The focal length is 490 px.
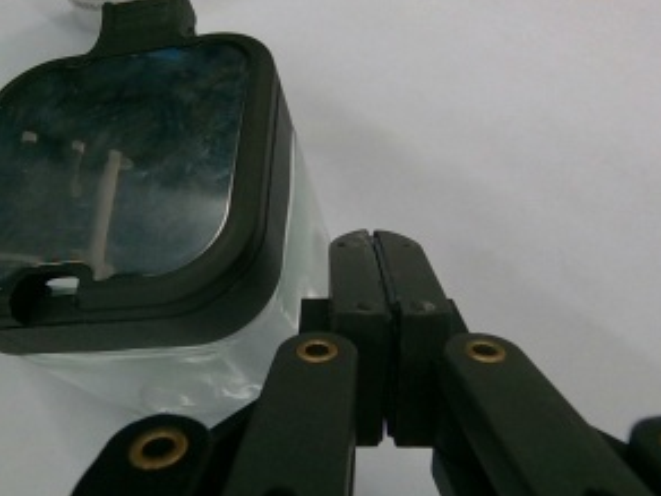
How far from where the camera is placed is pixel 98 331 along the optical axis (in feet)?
0.303

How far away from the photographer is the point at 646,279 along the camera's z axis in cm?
15.6

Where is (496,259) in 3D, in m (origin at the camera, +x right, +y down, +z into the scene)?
(0.057, 0.004, 0.169)

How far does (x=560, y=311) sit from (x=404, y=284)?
9.4 cm

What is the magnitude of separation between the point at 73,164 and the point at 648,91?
21.1 cm

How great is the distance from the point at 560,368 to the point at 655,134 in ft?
0.342

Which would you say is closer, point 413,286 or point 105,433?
point 413,286

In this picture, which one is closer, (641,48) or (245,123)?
(245,123)

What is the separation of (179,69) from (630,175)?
0.521 ft

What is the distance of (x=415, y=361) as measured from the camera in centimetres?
7.7

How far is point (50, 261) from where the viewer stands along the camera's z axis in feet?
0.295

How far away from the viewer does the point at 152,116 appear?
0.349 feet

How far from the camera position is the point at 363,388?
0.078 m

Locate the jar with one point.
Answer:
(193, 368)

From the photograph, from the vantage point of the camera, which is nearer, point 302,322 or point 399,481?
point 302,322

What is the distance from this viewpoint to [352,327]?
7.8cm

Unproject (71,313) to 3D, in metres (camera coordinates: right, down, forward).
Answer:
(-0.047, 0.012, 0.089)

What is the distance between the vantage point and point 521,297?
0.160 meters
